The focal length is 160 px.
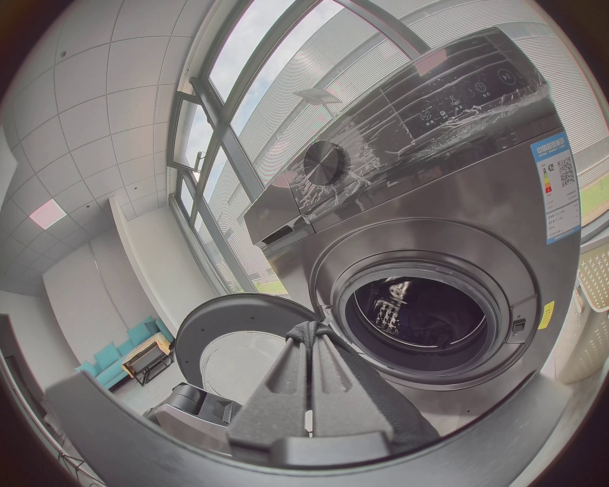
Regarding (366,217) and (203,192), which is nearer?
(366,217)

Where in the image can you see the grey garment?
[387, 400]

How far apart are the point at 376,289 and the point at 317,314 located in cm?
33.8

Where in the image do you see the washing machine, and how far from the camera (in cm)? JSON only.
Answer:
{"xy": [444, 210], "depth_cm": 14.5}

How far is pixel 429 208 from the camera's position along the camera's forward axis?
0.508 feet

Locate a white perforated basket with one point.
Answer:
(592, 305)

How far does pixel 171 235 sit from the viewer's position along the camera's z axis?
10.067ft

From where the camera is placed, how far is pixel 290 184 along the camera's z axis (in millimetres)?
265

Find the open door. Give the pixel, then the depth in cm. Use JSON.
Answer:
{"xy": [235, 316], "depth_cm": 32.9}

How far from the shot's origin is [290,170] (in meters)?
0.26

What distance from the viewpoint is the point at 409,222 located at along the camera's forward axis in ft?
0.59

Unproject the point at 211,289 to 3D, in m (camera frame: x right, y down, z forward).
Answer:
(-2.056, 1.030, 3.243)

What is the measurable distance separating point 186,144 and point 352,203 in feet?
9.77

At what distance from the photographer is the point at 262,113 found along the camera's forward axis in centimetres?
111.3

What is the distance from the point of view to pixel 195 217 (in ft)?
9.81

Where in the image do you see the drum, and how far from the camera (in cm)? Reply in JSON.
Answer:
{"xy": [381, 311], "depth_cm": 55.8}

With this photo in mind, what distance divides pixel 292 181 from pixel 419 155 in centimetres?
18.7

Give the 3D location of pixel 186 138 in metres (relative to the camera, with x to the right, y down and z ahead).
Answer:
(-1.756, -1.549, 1.853)

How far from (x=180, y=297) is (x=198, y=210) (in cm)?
177.0

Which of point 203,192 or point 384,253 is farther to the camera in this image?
point 203,192

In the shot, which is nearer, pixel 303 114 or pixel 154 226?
pixel 303 114

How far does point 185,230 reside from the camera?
3.22 m
